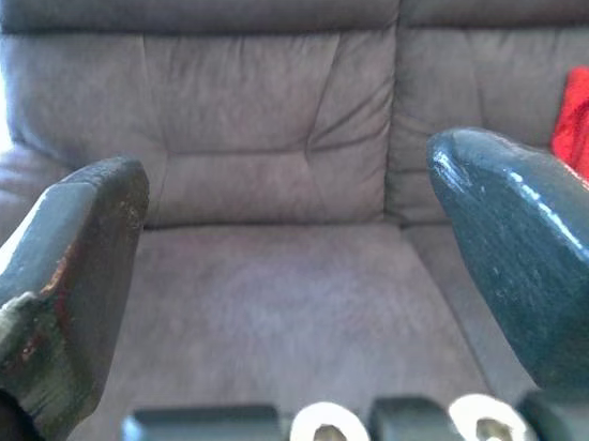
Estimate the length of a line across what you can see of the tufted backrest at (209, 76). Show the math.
True size ≈ 63.9 cm
Opposite edges: (1, 76), (393, 76)
Size in the image = 393 - 1 = 392 px
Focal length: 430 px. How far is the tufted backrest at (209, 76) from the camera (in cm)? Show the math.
Depth = focal length · true size / size in the image = 430 · 63.9 / 392 = 70.1 cm
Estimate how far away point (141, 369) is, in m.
0.46
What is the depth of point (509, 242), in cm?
7.2
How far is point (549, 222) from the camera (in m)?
0.06
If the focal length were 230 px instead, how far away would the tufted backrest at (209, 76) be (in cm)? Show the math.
Depth = focal length · true size / size in the image = 230 · 63.9 / 392 = 37.5 cm
